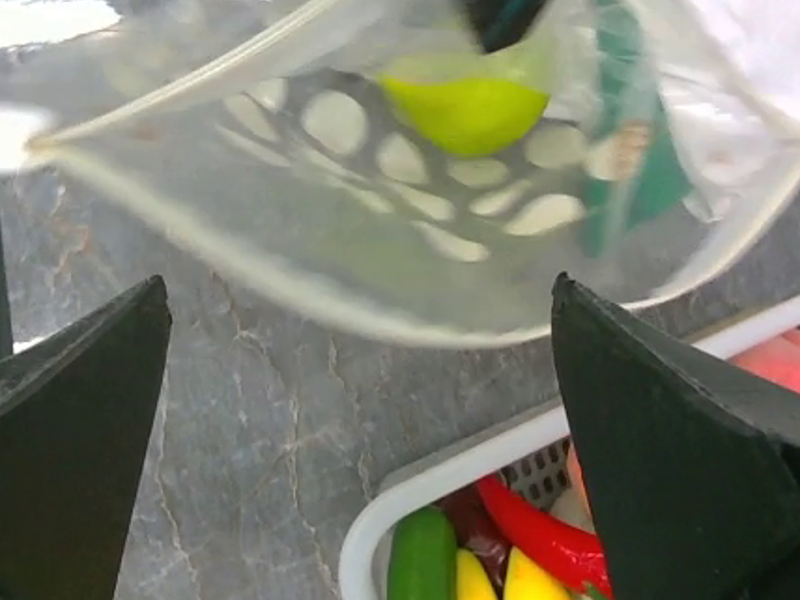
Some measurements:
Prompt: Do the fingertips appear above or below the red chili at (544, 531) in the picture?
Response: above

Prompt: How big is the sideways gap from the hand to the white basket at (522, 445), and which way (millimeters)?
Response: 71 mm right

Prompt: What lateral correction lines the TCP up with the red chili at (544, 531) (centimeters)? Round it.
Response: 8 cm right

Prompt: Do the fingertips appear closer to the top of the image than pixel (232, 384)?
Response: yes

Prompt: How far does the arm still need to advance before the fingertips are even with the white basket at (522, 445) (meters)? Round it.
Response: 0.05 m

